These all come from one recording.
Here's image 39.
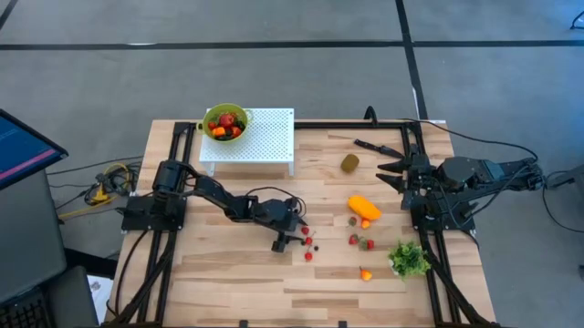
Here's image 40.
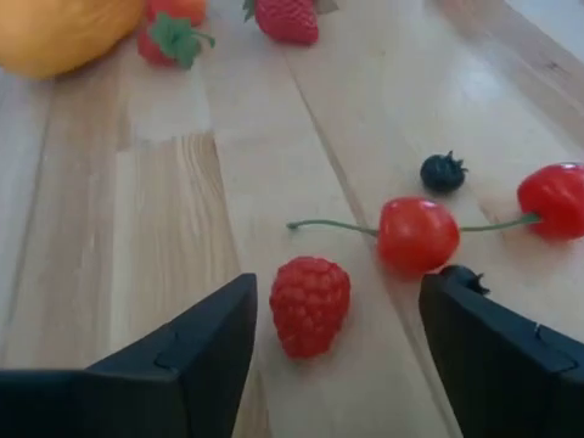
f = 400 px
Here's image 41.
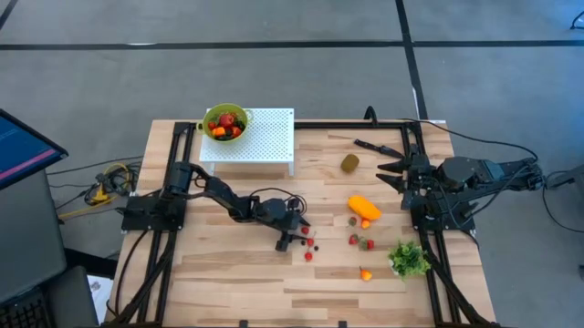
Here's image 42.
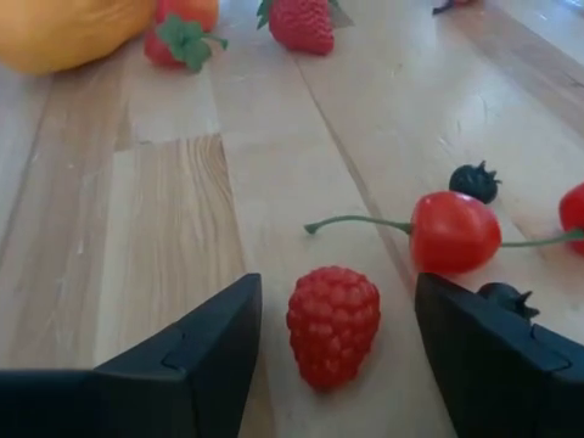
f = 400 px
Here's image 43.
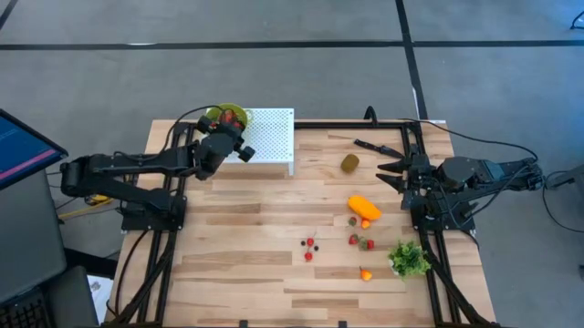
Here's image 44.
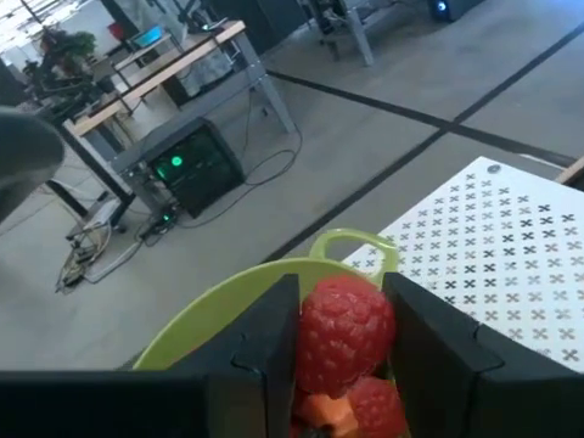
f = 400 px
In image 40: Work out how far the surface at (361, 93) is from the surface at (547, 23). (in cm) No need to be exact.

roughly 12 cm

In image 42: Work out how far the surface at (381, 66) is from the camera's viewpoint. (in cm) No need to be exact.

roughly 19 cm

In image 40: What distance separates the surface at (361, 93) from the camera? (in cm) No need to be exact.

roughly 19 cm

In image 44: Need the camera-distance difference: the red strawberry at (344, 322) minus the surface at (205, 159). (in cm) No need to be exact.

roughly -280 cm

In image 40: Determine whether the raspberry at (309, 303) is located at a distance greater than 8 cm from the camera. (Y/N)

Y

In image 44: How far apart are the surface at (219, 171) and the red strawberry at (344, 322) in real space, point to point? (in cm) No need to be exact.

roughly 295 cm

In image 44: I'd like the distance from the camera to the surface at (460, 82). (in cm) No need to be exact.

roughly 257 cm

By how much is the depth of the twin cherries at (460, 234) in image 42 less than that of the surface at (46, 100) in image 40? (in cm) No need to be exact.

11 cm

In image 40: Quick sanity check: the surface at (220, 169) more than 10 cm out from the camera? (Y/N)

Y

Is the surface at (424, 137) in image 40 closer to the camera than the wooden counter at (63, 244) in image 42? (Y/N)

N

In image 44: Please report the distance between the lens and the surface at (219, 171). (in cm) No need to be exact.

roughly 296 cm

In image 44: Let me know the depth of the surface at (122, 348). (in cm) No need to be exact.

roughly 220 cm

